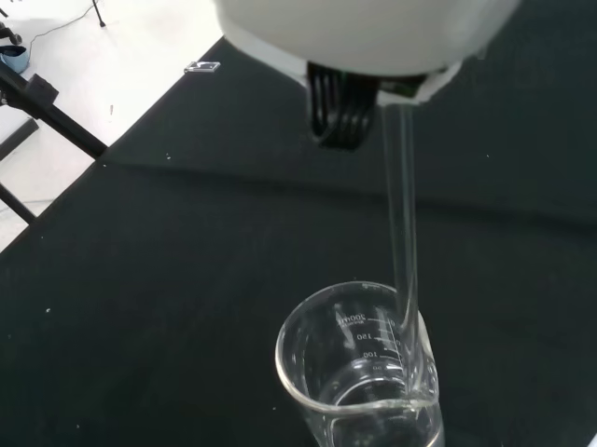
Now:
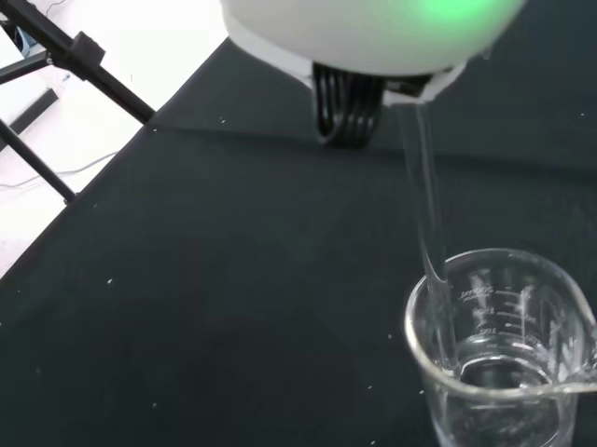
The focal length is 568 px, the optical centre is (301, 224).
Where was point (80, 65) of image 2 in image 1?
[34, 105]
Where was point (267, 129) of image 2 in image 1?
[208, 166]
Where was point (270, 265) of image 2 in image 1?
[198, 295]
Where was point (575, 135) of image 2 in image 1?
[478, 173]
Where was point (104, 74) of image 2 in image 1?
[55, 113]
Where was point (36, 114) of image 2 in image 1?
[16, 143]
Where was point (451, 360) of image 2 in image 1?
[338, 382]
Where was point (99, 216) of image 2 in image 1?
[45, 248]
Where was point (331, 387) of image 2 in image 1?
[240, 410]
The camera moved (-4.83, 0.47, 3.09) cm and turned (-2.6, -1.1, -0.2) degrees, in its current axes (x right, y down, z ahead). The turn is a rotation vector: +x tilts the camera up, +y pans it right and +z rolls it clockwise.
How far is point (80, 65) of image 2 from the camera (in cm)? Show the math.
In image 1: (34, 105)
Lens distortion: small
Without the rotation = (34, 105) rotated by (2.6, 1.1, 0.2) degrees = (45, 78)
Shift in x = 45 - 80 = -35 px
Pixels from centre = 45 - 301 = -256 px
Depth = (focal length * move right - pixels from centre * move ahead) / shift = (568 * (-4.83) - (-256) * 3.09) / (-35) = (-2743.44 - (-791.04)) / (-35) = -1952.4 / (-35) = 55.8 cm
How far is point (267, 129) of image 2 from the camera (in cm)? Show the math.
In image 1: (208, 166)
Lens distortion: small
Without the rotation = (208, 166) rotated by (2.6, 1.1, 0.2) degrees = (219, 140)
Shift in x = 219 - 267 = -48 px
Pixels from centre = 219 - 301 = -82 px
Depth = (focal length * move right - pixels from centre * move ahead) / shift = (568 * (-4.83) - (-82) * 3.09) / (-48) = (-2743.44 - (-253.38)) / (-48) = -2490.06 / (-48) = 51.9 cm
